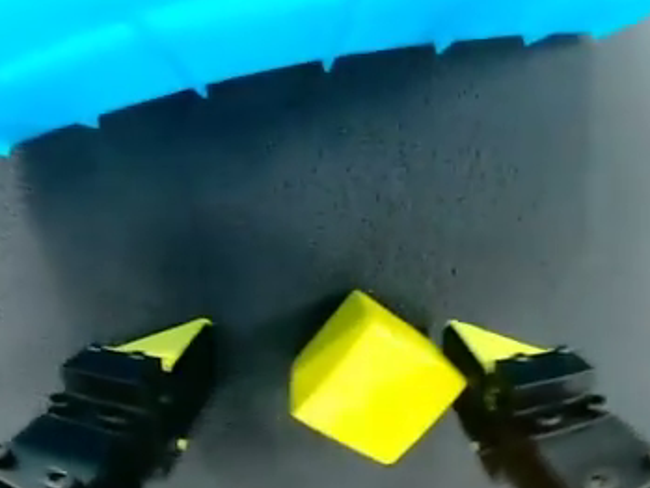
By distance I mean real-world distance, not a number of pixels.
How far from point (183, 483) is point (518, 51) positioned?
0.191m

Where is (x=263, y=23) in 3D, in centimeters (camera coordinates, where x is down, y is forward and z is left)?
(-3.9, 6.2, 1.1)

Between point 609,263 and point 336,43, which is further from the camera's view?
point 609,263

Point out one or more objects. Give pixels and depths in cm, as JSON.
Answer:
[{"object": "sharp-edged yellow cube", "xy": [369, 379], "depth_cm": 8.2}]

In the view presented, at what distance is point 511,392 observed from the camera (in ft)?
0.220

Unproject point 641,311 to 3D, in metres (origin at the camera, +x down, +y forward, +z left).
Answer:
(0.036, 0.128, -0.136)

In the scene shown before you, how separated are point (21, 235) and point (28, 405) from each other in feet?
0.217

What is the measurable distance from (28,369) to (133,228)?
0.239 feet

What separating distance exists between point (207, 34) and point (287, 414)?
0.353 feet

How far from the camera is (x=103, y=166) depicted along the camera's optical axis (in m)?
0.102

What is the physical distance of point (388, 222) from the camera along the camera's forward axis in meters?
0.112

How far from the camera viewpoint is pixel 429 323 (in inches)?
4.59

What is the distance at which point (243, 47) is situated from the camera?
7.3cm

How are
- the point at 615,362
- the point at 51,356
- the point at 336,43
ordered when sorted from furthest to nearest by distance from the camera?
the point at 615,362 > the point at 51,356 > the point at 336,43

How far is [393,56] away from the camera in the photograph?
0.346ft

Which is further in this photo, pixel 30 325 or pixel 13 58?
pixel 30 325

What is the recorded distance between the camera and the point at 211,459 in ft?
0.381

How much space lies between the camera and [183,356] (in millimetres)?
86
